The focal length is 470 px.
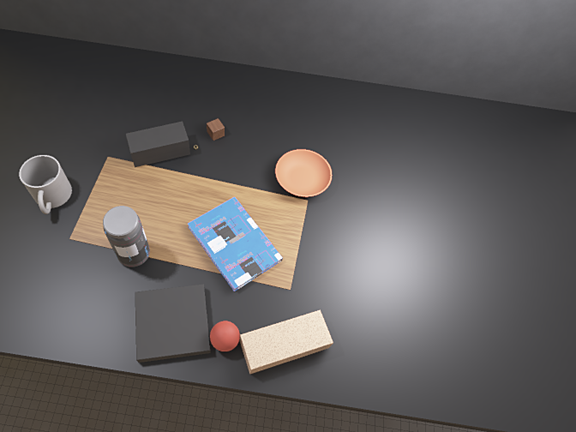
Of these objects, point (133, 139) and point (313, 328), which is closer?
point (313, 328)

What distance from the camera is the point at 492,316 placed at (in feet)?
3.332

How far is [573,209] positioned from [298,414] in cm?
106.7

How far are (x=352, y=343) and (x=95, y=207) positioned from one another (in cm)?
62.5

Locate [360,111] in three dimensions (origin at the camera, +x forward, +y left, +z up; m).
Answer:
(1.252, -0.189, 0.273)

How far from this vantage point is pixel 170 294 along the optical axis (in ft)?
3.051

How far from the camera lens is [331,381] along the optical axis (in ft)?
2.990

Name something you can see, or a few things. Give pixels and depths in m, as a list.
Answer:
- block (215, 129): 1.130 m
- box (285, 341): 0.895 m
- bowl (303, 172): 1.131 m
- jar (126, 236): 0.852 m

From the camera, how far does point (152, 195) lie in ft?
3.470

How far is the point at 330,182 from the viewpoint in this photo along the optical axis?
109.8 cm

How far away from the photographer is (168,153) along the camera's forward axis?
1.088 metres

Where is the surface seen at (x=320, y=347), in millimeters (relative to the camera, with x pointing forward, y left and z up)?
(902, -60, -250)

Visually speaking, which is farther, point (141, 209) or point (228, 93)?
point (228, 93)

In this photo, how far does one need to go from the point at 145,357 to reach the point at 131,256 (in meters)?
0.197

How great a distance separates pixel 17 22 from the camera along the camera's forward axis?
1.235 meters

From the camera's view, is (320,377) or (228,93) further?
(228,93)

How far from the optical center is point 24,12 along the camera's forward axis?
1.204 meters

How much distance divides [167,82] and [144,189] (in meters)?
0.334
